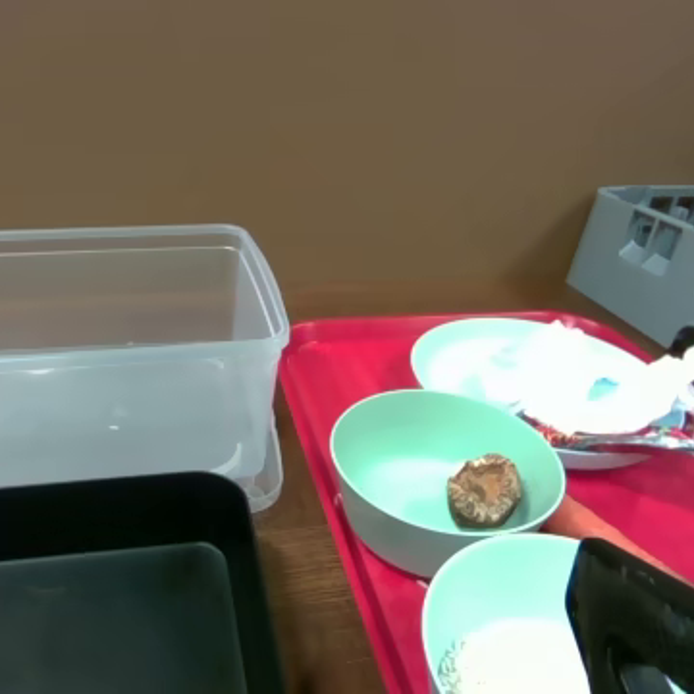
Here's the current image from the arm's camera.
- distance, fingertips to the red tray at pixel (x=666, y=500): 37 cm
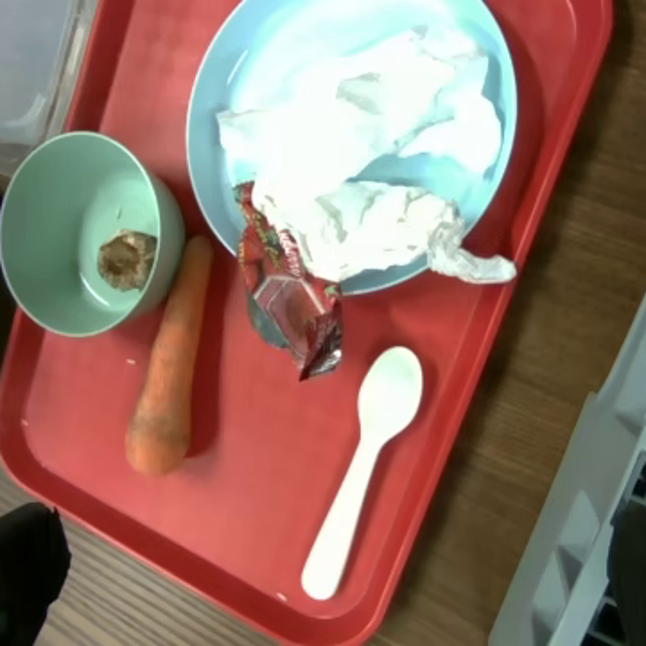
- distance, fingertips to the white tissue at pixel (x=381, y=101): 24 cm
